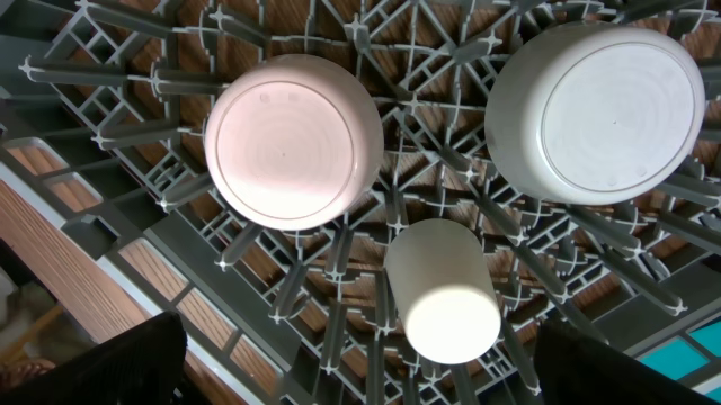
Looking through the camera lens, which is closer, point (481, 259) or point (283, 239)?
point (481, 259)

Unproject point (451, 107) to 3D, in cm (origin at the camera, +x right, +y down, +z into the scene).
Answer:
(6.7, -7.3, 27.5)

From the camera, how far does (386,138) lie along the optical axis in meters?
0.29

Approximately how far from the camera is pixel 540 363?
93mm

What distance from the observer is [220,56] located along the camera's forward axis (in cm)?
28.5

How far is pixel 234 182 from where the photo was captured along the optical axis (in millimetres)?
217

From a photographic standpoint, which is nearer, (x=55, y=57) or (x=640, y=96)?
(x=640, y=96)

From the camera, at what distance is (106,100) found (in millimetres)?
290

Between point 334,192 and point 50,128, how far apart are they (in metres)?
0.23

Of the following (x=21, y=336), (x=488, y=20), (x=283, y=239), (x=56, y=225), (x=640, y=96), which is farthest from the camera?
(x=21, y=336)

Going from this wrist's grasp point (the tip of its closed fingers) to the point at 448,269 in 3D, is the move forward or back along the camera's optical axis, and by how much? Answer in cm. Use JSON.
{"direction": "forward", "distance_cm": 12.5}

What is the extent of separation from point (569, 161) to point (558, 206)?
101 millimetres

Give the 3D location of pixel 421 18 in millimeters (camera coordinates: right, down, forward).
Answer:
(44, -135, 265)

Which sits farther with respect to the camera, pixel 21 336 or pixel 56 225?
pixel 21 336

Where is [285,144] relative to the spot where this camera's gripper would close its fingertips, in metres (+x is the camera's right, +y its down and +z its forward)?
(-0.042, -0.068, 0.114)

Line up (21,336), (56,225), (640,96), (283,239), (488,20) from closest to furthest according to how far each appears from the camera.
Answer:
(640,96) → (56,225) → (488,20) → (283,239) → (21,336)

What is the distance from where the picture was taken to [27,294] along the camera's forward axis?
47.04 inches

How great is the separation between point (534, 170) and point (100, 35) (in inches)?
12.92

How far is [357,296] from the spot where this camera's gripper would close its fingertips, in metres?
0.25

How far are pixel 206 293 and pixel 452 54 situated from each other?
10.19 inches

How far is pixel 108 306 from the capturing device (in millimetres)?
365

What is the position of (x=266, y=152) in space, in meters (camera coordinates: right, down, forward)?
(-0.055, -0.030, 0.211)

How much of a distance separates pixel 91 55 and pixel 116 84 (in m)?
0.03

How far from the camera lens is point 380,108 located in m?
0.28

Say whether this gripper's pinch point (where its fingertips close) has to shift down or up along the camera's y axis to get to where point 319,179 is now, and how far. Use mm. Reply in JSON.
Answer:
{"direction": "up", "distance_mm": 48}

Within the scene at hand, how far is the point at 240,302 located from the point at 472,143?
0.23 meters

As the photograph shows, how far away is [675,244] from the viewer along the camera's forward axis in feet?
1.04
